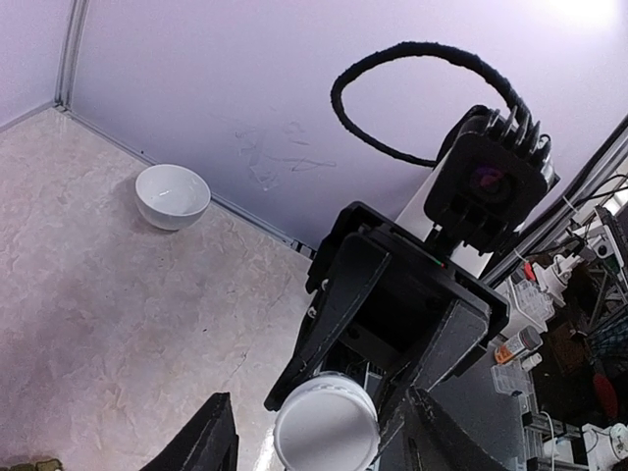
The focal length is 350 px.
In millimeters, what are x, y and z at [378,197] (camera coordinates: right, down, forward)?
(116, -71, 631)

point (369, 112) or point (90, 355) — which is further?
point (369, 112)

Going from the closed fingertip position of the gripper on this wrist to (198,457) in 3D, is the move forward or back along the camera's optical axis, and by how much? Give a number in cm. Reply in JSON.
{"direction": "back", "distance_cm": 3.1}

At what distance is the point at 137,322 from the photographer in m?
0.394

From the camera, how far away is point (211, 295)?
47.9 cm

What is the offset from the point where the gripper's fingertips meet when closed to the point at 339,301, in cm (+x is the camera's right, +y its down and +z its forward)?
(0.8, -2.6, 3.5)

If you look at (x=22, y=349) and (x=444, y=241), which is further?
(x=22, y=349)

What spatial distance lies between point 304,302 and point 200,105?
40.5cm

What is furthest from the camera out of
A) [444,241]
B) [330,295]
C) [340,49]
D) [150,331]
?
[340,49]

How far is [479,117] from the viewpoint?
0.325ft

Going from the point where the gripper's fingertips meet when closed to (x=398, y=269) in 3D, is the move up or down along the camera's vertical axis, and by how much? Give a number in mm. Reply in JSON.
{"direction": "up", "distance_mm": 36}

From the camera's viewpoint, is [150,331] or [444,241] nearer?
[444,241]

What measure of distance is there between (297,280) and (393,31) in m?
0.434

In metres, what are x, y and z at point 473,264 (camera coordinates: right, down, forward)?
(0.077, 0.014, 0.157)

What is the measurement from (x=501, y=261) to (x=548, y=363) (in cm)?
254.2

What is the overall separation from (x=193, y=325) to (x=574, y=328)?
3.331 metres

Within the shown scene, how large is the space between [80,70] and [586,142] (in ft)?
3.375

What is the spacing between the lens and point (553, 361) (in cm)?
240.6

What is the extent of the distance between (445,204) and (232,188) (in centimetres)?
61.1

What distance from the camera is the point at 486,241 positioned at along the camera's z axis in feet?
0.394

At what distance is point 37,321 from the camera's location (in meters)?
0.317

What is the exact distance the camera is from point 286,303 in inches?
21.15

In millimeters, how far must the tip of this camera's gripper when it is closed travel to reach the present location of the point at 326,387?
14

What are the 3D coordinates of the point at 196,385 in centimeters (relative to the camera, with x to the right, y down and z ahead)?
(-14.4, 18.1, 37.8)

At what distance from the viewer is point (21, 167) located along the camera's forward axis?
17.01 inches

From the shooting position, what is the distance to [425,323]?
153mm

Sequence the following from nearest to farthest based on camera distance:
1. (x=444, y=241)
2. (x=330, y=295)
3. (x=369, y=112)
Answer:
(x=330, y=295) → (x=444, y=241) → (x=369, y=112)
